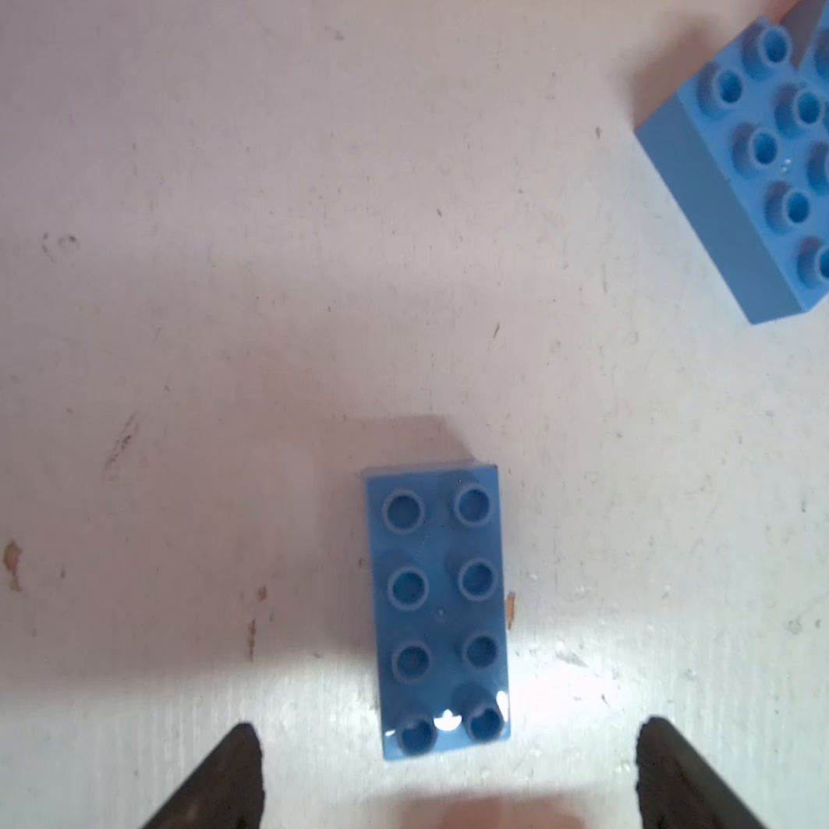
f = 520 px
### Should a planner that only sees the right half of the picture be able to grasp the blue brick seen at x=756, y=173?
Yes.

### Mirror this picture across its vertical midline: is the blue brick seen at x=756, y=173 now right or left of centre?
Left.

